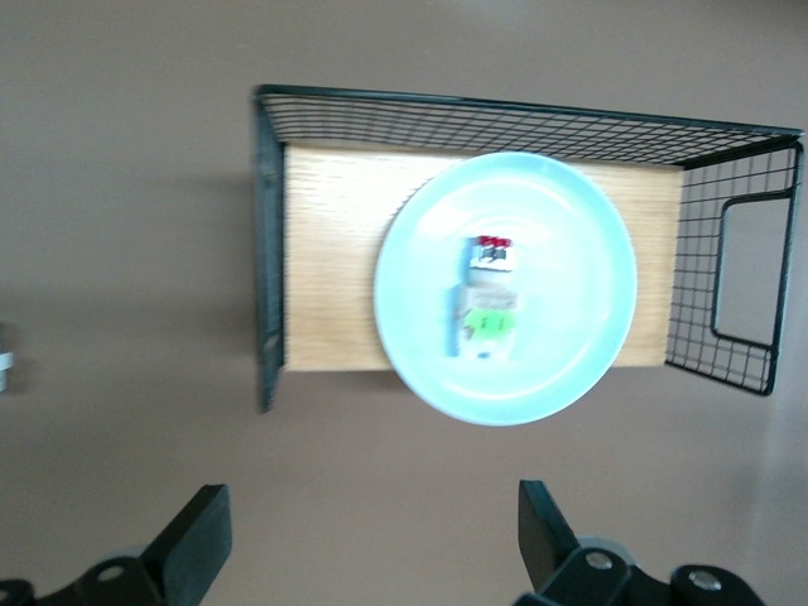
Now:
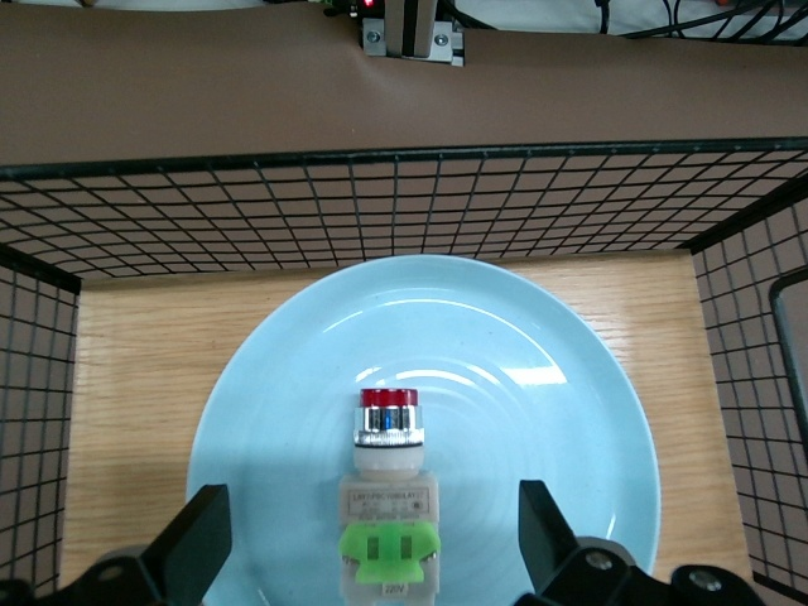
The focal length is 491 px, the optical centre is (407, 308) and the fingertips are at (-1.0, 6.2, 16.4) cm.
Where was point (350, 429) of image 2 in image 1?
[466, 257]
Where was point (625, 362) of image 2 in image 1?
[629, 237]
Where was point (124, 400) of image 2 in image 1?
[318, 223]
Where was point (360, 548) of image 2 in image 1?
[477, 322]
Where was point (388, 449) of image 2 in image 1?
[495, 271]
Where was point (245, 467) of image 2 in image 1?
[404, 274]
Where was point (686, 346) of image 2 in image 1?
[664, 230]
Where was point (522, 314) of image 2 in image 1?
[577, 199]
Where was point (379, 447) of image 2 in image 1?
[490, 270]
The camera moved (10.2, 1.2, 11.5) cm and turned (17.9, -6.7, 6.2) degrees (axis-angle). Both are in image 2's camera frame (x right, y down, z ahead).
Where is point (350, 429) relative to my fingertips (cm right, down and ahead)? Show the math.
In image 1: (466, 257)
Lens distortion: small
Without the rotation = (466, 257) rotated by (-17.9, 6.7, -6.2) degrees = (529, 403)
Parallax in x = 529 - 350 = 179 px
Pixels from centre = 529 - 407 = 122 px
Depth = (focal length * move right - pixels from centre * move ahead) / parallax = (491 * 10.2 - 122 * 11.5) / 179 = (5008.2 - 1403) / 179 = 3605.2 / 179 = 20.1 cm
Right of the camera = (x - centre x) * depth / focal length = (350 - 407) * 20.1 / 491 = -2.3 cm
Down from the camera = (y - centre y) * depth / focal length = (429 - 308) * 20.1 / 491 = 5.0 cm
From the fingertips = (right, down, depth) - fingertips = (-2.3, 5.0, 20.1) - (-1.0, 6.2, 16.4) = (-1.3, -1.2, 3.7) cm
Between the fingers? no
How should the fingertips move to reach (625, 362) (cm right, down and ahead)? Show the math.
In image 1: (629, 237)
Lens distortion: small
Without the rotation = (629, 237) rotated by (-17.9, 6.7, -6.2) degrees = (700, 363)
Parallax in x = 700 - 625 = 75 px
Pixels from centre = 700 - 407 = 293 px
Depth = (focal length * move right - pixels from centre * move ahead) / parallax = (491 * 10.2 - 293 * 11.5) / 75 = (5008.2 - 3369.5) / 75 = 1638.7 / 75 = 21.8 cm
Right of the camera = (x - centre x) * depth / focal length = (625 - 407) * 21.8 / 491 = 9.7 cm
Down from the camera = (y - centre y) * depth / focal length = (362 - 308) * 21.8 / 491 = 2.4 cm
From the fingertips = (right, down, depth) - fingertips = (9.7, 2.4, 21.8) - (-1.0, 6.2, 16.4) = (10.7, -3.8, 5.4) cm
Between the fingers? no
